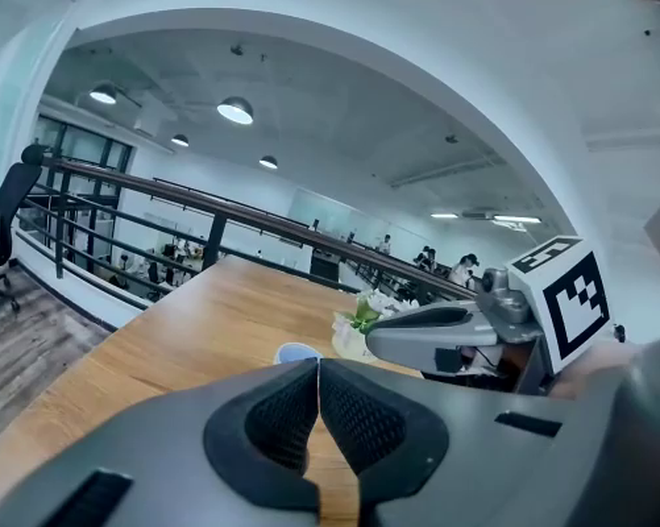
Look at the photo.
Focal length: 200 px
Query: Tell me the distance from the viewpoint to point (345, 102). Measure in feet.
Result: 10.0
Query: Point (327, 210) — depth? Measure in feet.
Result: 19.4
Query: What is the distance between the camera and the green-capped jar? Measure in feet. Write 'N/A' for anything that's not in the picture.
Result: N/A
